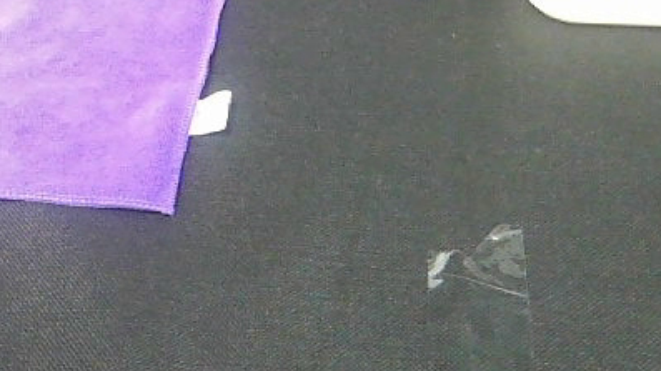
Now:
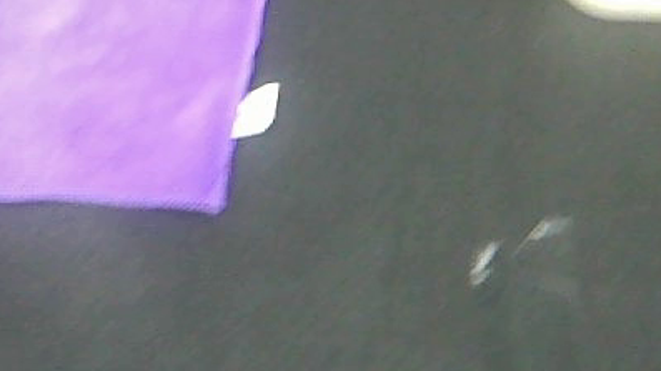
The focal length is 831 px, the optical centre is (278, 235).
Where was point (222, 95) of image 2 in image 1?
[177, 96]
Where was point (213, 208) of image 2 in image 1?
[165, 209]
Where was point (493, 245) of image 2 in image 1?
[447, 252]
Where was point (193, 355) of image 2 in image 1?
[138, 360]
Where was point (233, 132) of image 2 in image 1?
[189, 131]
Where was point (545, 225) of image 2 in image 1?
[499, 232]
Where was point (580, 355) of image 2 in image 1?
[533, 363]
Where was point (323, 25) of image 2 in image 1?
[281, 29]
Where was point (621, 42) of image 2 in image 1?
[579, 51]
